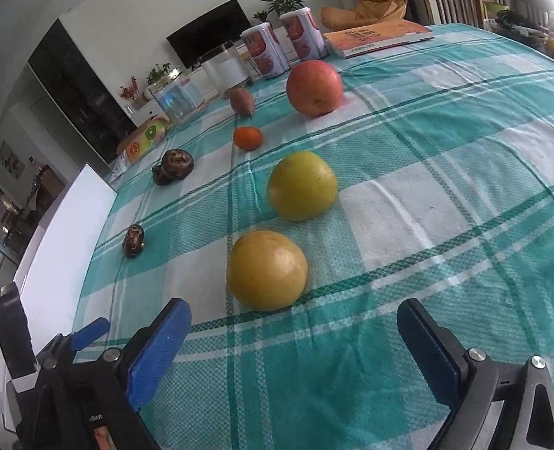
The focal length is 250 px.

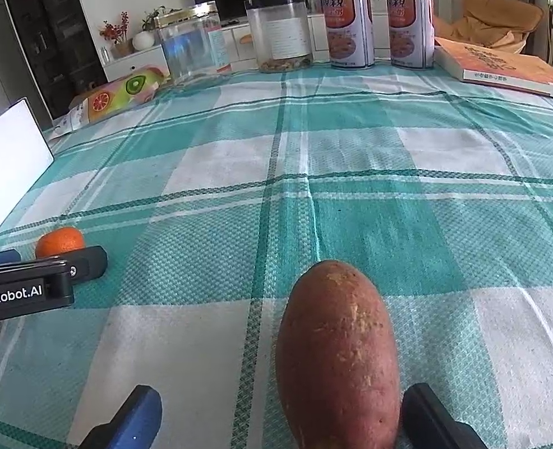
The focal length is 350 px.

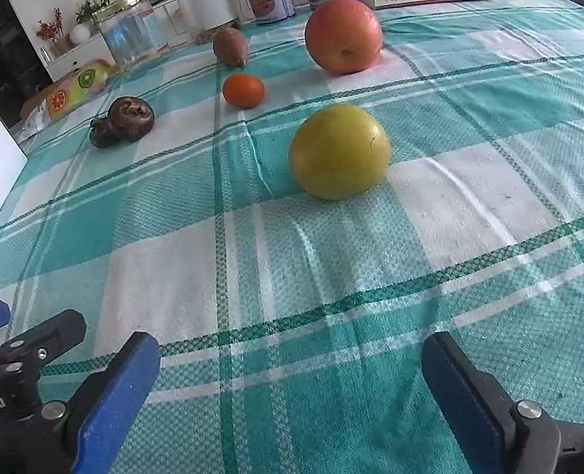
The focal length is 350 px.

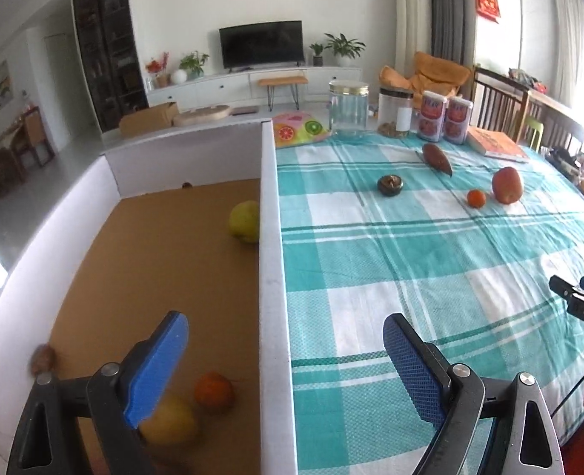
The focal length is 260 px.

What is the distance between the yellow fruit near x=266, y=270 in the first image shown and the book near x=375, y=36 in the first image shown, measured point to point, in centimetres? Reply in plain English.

~49.4 centimeters

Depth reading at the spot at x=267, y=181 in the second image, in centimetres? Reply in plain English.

Depth: 22.8 centimeters.

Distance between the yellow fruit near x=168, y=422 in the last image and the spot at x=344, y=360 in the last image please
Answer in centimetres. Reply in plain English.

Estimated: 15.4 centimeters.

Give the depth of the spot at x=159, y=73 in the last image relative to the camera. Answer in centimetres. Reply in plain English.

About 226.0 centimeters from the camera.

